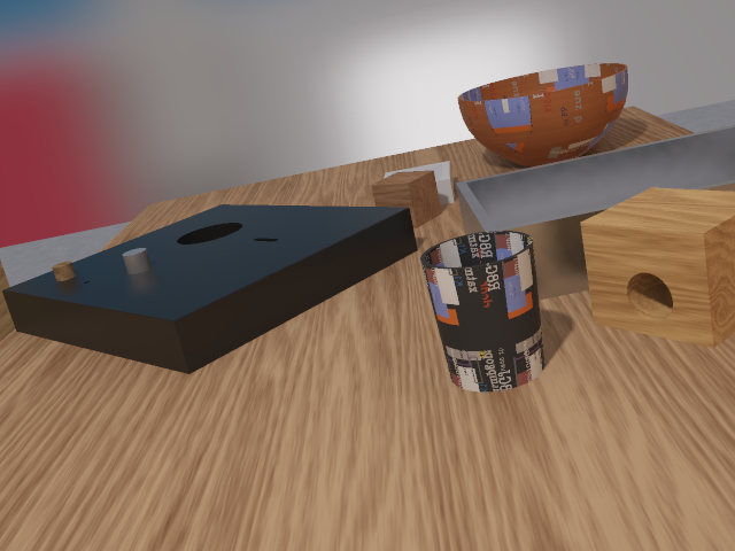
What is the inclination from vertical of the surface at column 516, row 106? approximately 3°
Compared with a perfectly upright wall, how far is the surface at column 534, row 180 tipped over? approximately 0°
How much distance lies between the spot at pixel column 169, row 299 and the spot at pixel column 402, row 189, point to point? approximately 225 mm
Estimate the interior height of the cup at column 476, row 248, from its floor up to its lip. approximately 56 mm
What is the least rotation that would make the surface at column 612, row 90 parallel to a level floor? approximately 84°
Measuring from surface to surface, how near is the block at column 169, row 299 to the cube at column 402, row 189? approximately 43 mm
